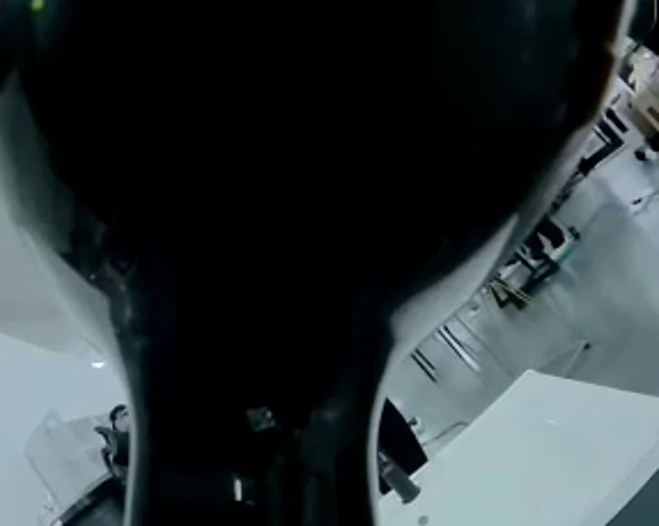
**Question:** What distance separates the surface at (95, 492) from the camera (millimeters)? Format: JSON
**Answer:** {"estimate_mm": 902}

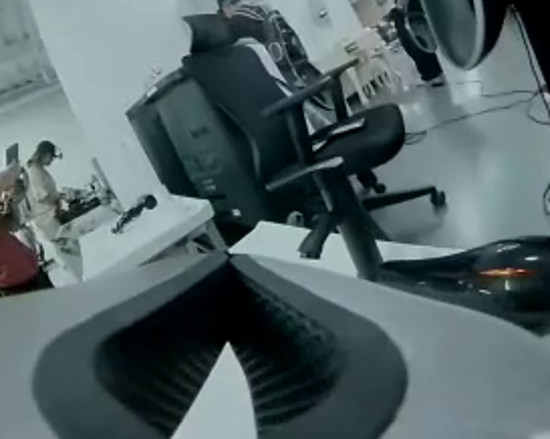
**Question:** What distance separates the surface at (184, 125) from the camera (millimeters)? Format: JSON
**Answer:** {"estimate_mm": 1449}

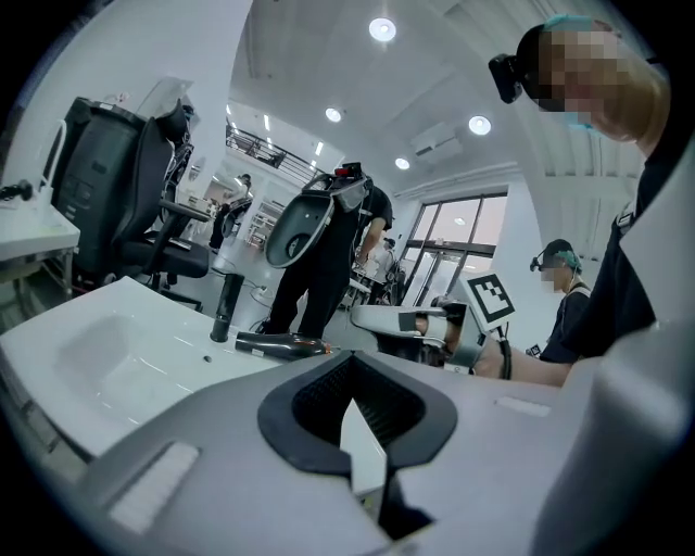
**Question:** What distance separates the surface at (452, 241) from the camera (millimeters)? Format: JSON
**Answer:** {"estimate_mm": 4085}

